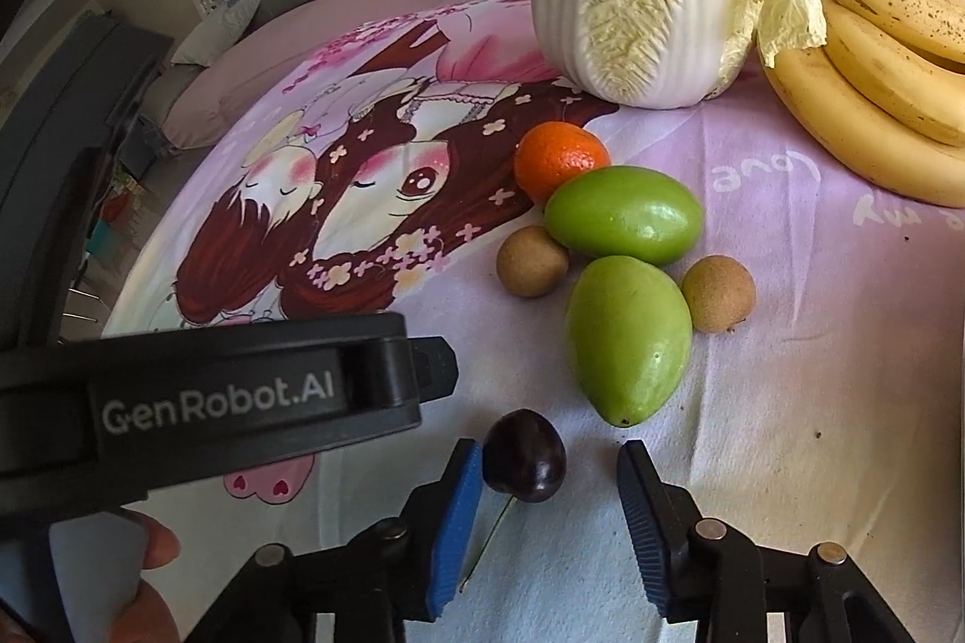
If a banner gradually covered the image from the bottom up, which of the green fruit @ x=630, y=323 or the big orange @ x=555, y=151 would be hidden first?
the green fruit
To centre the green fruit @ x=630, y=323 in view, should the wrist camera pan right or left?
right
